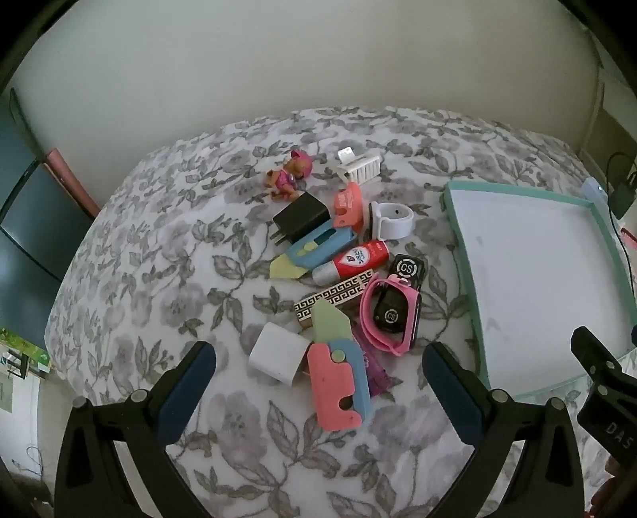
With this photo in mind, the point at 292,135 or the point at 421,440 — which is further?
the point at 292,135

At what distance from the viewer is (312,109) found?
0.461 m

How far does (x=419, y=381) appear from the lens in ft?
0.581

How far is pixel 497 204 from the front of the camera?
24.1cm

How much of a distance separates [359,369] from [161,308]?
0.827 feet

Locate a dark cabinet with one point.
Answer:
(24,223)

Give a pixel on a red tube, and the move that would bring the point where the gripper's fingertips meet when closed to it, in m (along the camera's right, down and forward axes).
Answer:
[352,261], offset (0.033, -0.046, 0.096)

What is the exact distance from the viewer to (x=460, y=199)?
25.1 centimetres

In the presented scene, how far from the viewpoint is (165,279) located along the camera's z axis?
0.954ft

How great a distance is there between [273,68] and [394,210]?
1.542 ft

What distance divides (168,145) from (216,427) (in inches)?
30.91

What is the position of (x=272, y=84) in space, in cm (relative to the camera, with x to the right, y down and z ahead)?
(-10.7, -45.1, 44.8)

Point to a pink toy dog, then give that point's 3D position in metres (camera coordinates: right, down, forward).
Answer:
(285, 179), at (-0.042, -0.124, 0.305)

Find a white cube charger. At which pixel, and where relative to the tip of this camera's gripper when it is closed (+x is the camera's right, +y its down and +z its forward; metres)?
(279, 359), offset (-0.030, 0.033, 0.055)

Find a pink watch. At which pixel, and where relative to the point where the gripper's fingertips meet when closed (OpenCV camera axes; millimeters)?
[392, 315], offset (63, 0, 65)

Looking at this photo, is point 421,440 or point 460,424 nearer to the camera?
point 460,424

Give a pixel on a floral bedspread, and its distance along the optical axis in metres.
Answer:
(159, 255), 0.319 metres

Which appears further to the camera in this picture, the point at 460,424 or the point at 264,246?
the point at 264,246

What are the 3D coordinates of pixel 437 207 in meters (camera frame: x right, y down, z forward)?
(0.144, -0.079, 0.261)

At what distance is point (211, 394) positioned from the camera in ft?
0.664

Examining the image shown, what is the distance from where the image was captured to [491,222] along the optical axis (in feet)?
0.757

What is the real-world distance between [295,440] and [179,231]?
329 millimetres

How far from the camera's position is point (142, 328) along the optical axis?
25.9 cm
